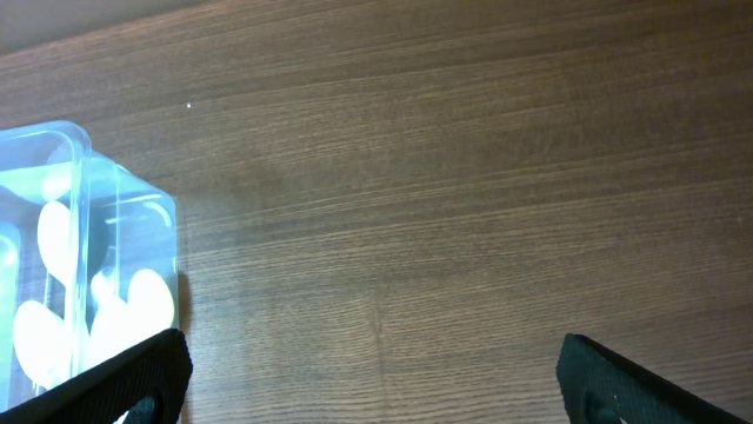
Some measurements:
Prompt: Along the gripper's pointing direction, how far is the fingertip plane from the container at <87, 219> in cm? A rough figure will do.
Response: 11

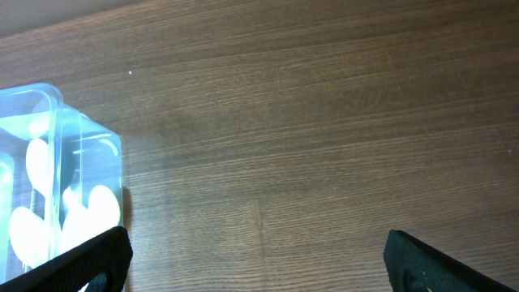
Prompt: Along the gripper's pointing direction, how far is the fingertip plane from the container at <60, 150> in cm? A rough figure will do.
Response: 11

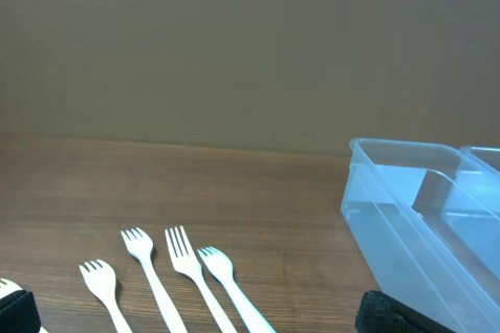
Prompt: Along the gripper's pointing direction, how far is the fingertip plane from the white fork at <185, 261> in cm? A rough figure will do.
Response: 21

